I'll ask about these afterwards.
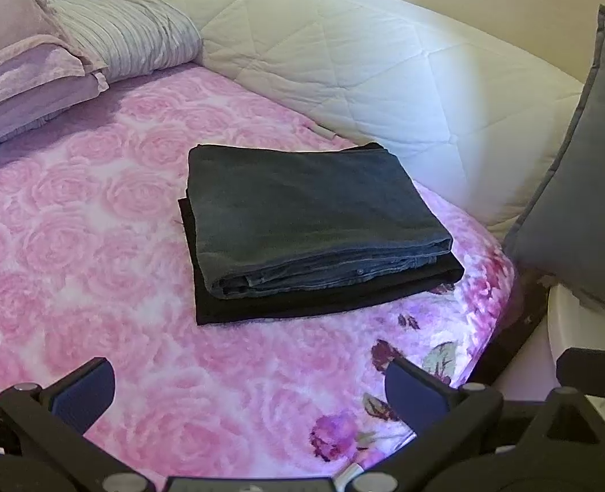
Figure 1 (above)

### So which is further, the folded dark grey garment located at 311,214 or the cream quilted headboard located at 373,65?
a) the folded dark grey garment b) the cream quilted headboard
b)

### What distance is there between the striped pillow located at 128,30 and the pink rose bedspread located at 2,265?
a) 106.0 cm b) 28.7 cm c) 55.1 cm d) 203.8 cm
c)

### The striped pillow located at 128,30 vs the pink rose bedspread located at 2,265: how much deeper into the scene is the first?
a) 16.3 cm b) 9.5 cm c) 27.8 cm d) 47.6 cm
c)

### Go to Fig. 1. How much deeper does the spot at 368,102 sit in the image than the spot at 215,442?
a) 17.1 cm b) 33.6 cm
b)

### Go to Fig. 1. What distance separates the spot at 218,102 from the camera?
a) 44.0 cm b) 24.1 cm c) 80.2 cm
c)

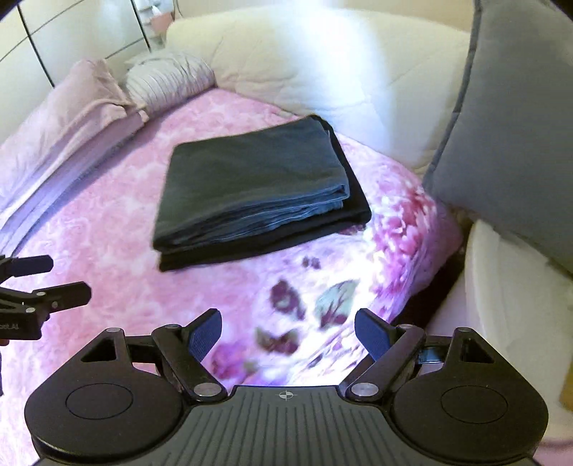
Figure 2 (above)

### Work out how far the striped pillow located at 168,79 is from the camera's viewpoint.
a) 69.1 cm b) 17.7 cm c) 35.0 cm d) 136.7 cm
a)

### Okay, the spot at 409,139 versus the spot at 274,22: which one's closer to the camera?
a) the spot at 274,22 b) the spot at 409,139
b)

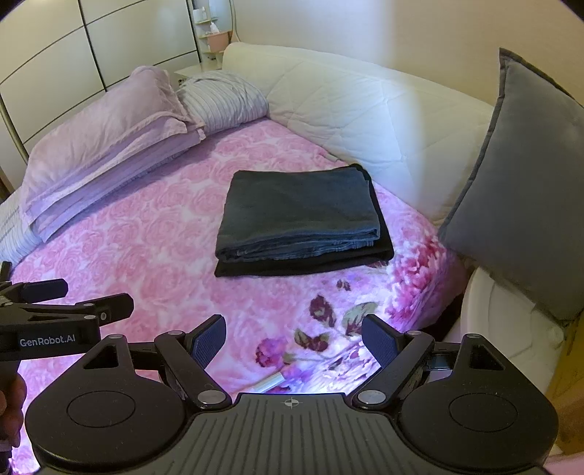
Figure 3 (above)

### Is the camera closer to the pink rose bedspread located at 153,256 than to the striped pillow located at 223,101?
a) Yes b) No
a)

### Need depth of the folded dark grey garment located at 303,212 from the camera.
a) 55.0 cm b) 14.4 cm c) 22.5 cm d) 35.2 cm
a)

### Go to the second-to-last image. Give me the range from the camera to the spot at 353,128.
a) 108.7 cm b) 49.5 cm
b)

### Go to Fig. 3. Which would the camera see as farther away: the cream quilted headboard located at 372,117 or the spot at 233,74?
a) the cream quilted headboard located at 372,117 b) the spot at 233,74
b)

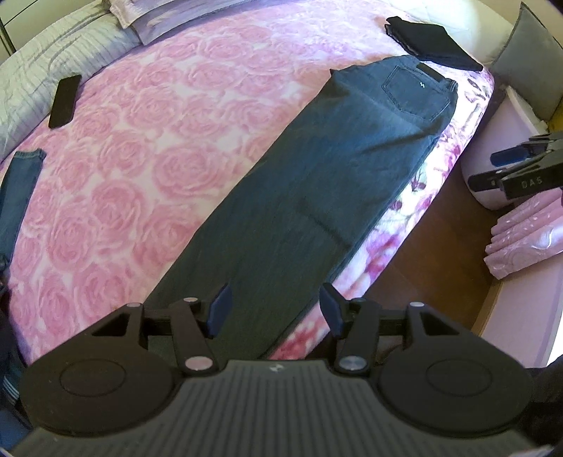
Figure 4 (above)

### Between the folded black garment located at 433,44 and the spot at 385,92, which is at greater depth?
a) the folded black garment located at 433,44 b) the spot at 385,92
a)

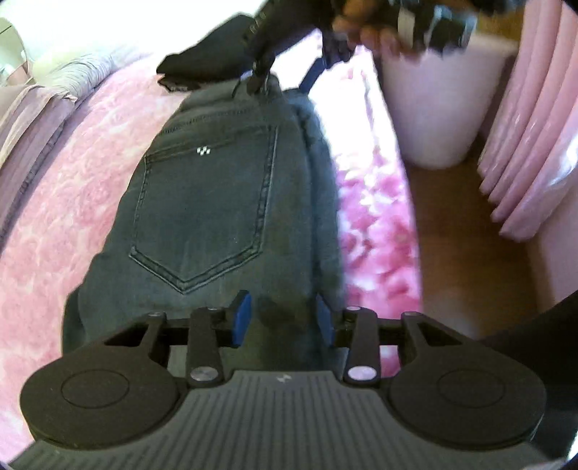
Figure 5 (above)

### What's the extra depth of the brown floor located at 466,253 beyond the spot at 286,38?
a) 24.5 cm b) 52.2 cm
b)

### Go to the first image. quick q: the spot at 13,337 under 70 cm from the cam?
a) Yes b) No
a)

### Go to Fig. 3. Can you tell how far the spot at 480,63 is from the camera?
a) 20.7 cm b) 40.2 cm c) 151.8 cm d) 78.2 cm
b)

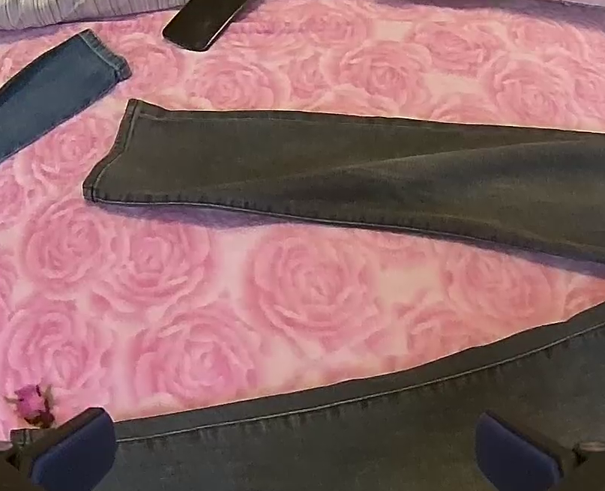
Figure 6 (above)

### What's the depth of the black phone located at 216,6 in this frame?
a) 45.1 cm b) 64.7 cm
b)

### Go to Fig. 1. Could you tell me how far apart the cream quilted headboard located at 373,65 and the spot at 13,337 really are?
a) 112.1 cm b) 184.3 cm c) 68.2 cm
c)

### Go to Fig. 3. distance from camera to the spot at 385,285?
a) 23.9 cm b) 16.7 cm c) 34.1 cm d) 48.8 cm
d)

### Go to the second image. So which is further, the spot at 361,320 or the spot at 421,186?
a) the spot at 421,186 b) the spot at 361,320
a)

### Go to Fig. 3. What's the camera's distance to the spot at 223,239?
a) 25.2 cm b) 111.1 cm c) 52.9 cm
c)

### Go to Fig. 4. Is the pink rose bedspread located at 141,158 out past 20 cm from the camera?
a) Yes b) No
a)

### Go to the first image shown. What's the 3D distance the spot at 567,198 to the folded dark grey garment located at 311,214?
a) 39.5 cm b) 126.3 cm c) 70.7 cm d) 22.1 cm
a)

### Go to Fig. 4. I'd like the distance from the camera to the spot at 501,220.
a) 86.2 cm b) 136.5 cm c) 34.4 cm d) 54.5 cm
a)

